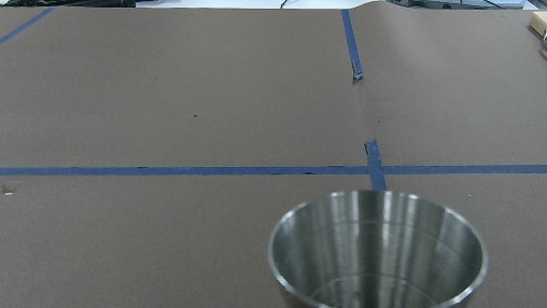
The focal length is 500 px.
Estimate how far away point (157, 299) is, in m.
0.255
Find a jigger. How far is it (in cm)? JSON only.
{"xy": [378, 271], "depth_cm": 19.2}
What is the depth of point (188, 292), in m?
0.259
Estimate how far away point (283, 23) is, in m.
0.646
